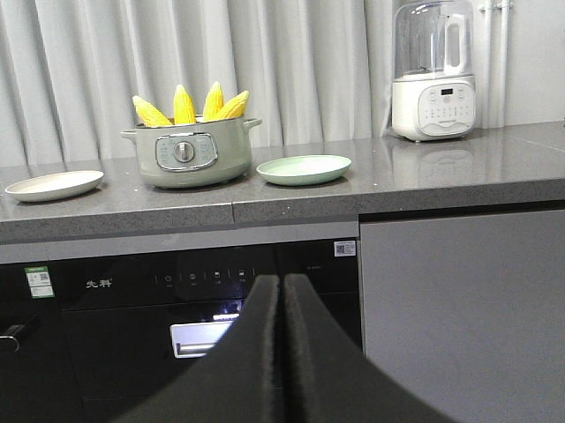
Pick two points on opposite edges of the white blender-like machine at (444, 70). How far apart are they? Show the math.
Actual size ≈ 21.5 cm
Opposite edges: (395, 70), (471, 70)
Size in the image = 471 − 395 = 76 px
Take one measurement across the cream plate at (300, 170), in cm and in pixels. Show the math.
Actual size ≈ 17.3 cm
Opposite edges: (260, 174), (348, 166)
Size in the image = √((348 − 260)² + (174 − 166)²) = 88 px
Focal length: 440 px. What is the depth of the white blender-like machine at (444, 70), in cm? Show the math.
Distance from the camera = focal length × actual size / size in the image = 440 × 21.5 / 76 = 124.5 cm
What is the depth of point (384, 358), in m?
0.88
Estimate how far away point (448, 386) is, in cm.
89.2
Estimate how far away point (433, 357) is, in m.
0.87
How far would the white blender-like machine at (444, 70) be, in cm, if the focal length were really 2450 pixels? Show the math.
Distance from the camera = focal length × actual size / size in the image = 2450 × 21.5 / 76 = 693.1 cm
